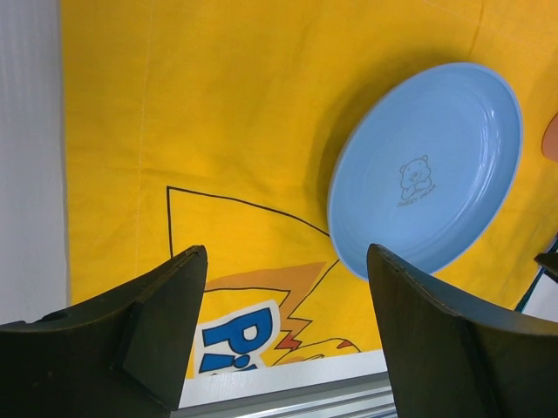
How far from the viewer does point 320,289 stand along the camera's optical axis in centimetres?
33.2

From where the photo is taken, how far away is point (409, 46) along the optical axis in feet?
0.83

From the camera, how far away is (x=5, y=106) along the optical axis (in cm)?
18.2

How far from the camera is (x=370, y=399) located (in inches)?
18.38

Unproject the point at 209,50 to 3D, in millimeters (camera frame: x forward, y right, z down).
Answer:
(205, -45, -97)

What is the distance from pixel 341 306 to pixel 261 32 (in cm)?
26.7

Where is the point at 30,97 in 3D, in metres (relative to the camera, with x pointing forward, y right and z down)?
(0.184, -0.139, -0.061)

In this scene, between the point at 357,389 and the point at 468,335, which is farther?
the point at 357,389

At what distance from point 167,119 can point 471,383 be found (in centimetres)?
20.6

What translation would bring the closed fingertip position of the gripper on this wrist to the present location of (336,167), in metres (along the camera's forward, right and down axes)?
(0.100, 0.037, -0.050)

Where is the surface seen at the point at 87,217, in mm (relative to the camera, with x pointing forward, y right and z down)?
(223, -129, 5)

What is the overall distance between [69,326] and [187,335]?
0.208 feet

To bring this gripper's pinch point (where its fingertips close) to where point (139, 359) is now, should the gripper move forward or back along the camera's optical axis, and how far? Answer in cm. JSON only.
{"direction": "back", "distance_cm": 6.5}

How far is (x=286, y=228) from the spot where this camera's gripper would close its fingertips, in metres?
0.14

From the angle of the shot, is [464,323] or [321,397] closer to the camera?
[464,323]

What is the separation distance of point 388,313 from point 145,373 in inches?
3.07

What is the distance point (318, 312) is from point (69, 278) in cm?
22.3

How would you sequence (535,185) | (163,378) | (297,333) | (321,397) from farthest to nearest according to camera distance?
(321,397), (535,185), (297,333), (163,378)

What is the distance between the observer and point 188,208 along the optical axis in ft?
0.81

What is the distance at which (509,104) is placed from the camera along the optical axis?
0.931ft

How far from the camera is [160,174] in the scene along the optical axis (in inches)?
8.96

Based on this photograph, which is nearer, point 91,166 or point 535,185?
point 91,166

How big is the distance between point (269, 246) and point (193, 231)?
0.07 meters

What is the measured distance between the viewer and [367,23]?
0.764 ft

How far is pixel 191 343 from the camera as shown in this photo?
0.13m

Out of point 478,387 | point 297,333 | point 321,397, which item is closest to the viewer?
point 478,387

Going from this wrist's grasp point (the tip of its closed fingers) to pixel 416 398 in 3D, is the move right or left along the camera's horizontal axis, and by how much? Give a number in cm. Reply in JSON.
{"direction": "right", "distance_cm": 3.5}
